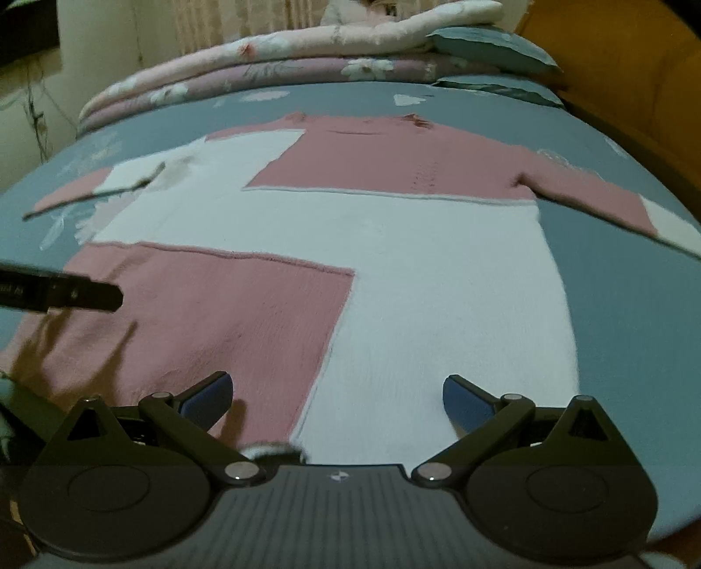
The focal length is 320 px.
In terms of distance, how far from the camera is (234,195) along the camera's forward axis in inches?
11.86

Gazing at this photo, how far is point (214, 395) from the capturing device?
0.112 m

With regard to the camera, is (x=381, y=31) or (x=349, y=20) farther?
(x=349, y=20)

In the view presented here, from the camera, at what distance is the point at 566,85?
0.687 metres

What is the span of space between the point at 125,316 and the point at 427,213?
0.245m

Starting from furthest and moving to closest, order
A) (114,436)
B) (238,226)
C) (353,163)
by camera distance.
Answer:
(353,163), (238,226), (114,436)

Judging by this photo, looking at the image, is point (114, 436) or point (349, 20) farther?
point (349, 20)

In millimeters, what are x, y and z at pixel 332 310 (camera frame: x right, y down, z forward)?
(-4, 6, 190)

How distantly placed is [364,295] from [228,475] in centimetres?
15.2

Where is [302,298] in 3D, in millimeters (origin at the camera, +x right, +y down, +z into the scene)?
(-22, -1, 198)

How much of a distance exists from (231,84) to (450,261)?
1.110 m

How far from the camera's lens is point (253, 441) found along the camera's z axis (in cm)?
13.7

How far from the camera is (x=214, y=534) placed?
1.49 inches

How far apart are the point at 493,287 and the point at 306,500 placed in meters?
0.182

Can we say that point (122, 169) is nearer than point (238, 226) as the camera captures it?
No

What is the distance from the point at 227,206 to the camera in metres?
0.286

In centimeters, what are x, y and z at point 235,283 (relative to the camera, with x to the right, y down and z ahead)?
(-6.9, -1.1, 21.1)

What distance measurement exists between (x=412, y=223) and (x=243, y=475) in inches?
8.90

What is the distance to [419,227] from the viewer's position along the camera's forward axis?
0.241 metres

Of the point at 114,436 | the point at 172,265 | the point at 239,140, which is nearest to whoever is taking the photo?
the point at 114,436

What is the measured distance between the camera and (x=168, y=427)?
68mm

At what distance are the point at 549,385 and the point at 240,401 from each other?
15.7 centimetres

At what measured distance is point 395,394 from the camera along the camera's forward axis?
150 mm
